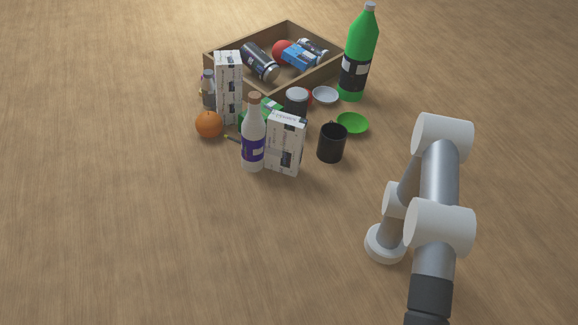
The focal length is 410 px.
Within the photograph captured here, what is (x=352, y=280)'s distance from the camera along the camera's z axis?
0.88 metres

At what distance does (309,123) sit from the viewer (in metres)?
1.23

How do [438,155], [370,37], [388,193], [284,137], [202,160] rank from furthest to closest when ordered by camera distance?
[370,37] > [202,160] > [284,137] > [388,193] > [438,155]

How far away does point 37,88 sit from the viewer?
1.24 m

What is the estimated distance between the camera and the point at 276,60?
4.631 ft

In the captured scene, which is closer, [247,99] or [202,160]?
[202,160]

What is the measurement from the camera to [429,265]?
0.54 m

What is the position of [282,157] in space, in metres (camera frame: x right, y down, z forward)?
(-0.016, -0.014, 1.037)

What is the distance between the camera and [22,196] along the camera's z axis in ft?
3.14

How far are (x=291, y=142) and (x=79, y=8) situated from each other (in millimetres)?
1159

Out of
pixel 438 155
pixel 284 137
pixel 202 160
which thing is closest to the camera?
pixel 438 155

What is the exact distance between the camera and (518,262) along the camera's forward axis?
3.122 feet

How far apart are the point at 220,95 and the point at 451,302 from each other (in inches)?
31.23

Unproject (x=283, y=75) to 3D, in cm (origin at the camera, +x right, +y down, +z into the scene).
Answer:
(-1.9, -29.9, 139.3)

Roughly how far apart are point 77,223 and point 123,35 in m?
0.84

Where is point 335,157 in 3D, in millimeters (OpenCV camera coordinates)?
(125, -15, 1104)

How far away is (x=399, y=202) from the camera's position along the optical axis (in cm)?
79.1

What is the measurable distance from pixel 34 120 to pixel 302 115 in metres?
0.75

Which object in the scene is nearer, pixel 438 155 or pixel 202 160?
pixel 438 155

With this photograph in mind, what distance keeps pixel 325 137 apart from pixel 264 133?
0.561ft

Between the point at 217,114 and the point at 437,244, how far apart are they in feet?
2.46

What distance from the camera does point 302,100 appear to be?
1112 mm

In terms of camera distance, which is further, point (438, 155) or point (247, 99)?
point (247, 99)
